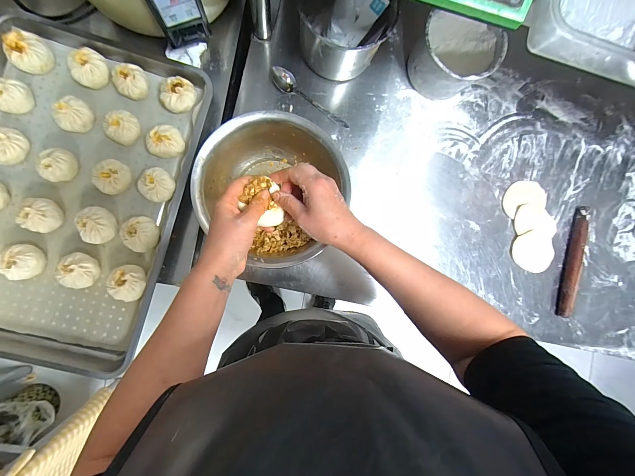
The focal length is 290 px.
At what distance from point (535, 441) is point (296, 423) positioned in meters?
0.160

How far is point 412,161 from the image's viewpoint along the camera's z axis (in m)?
0.632

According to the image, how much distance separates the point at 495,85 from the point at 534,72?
101 millimetres

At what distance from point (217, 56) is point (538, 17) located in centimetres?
55.7

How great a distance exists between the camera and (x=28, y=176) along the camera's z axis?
1.778 ft

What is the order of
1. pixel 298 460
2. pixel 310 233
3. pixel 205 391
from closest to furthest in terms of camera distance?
1. pixel 298 460
2. pixel 205 391
3. pixel 310 233

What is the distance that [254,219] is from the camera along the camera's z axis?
1.236 ft

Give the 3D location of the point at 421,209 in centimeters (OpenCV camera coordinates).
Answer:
(22.8, -6.3, 63.7)

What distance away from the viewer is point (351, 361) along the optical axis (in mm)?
267

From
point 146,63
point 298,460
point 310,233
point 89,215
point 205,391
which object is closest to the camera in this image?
point 298,460

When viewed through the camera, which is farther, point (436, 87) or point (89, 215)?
point (436, 87)

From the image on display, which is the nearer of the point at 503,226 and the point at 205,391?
the point at 205,391

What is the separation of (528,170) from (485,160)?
0.106 meters

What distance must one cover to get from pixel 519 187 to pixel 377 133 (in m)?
0.346

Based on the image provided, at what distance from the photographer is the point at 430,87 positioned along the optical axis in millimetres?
604

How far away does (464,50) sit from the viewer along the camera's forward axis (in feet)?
1.982

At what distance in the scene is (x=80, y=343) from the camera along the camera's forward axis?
21.47 inches

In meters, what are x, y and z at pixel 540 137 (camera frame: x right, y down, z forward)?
(0.519, -0.234, 0.677)

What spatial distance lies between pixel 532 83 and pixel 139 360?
92.7 cm

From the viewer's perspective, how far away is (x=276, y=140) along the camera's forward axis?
56.3 cm

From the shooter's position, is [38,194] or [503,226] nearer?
[38,194]

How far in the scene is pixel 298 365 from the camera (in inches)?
10.63

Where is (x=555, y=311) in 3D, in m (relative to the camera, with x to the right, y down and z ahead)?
(0.540, 0.166, 0.659)
